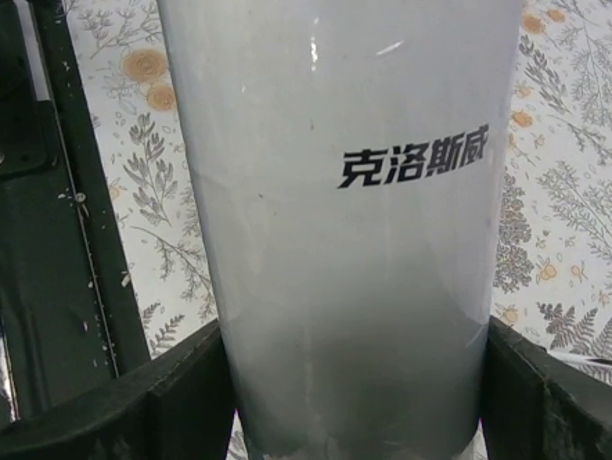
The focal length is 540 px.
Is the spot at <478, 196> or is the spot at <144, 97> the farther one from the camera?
The spot at <144, 97>
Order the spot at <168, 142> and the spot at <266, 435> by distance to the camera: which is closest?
The spot at <266, 435>
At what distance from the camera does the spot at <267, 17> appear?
72 mm
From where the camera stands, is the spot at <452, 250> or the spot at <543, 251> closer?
The spot at <452, 250>
